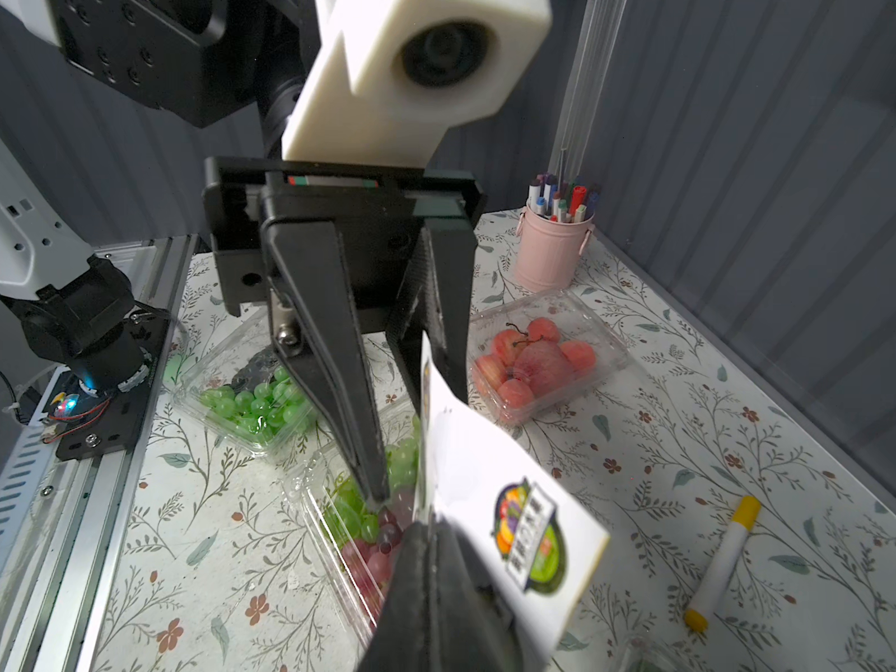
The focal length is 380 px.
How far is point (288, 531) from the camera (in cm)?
34.5
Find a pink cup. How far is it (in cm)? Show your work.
Location: (553, 243)
Edge pixels: (519, 247), (579, 258)
Size in the image = sqrt((579 - 519)**2 + (258 - 247)**2) = 61 px
Real size ~ 8.6 cm
Depth = focal length * real size / size in the image = 380 * 8.6 / 61 = 53.6 cm
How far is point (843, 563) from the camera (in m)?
0.336
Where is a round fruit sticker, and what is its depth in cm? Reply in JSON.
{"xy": [549, 561], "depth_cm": 6.9}
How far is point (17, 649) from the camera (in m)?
0.284
